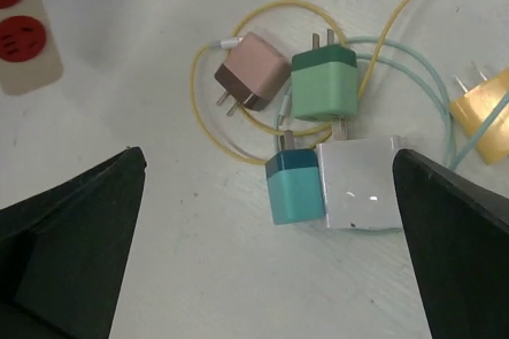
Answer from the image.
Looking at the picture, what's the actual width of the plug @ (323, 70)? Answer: I'd put it at 44 mm.
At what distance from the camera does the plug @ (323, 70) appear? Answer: Looks like 289 mm.
